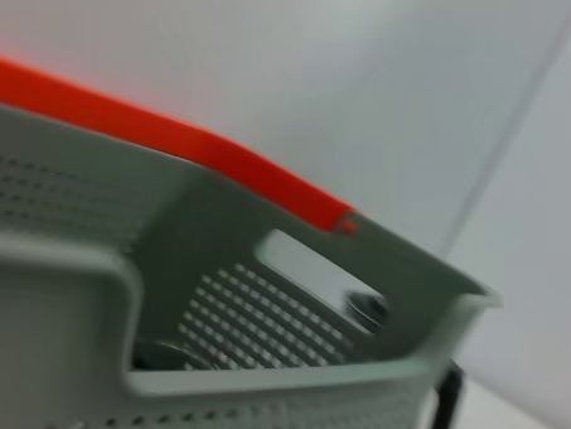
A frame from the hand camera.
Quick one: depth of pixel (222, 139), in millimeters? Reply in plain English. Pixel (222, 139) is at a depth of 537 mm.
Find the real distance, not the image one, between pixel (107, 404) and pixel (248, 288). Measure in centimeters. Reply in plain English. As the crow flies, pixel (107, 404) to pixel (248, 288) is 30.8 cm.
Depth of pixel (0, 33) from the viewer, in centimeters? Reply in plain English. The distance between the lens and pixel (0, 33) is 42.0 cm.
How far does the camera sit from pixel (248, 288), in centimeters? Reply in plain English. Along the camera's viewing axis, pixel (248, 288) is 52.3 cm out.
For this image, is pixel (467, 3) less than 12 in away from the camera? No
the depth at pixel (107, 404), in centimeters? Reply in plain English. The estimated depth of pixel (107, 404) from the camera is 21.5 cm.
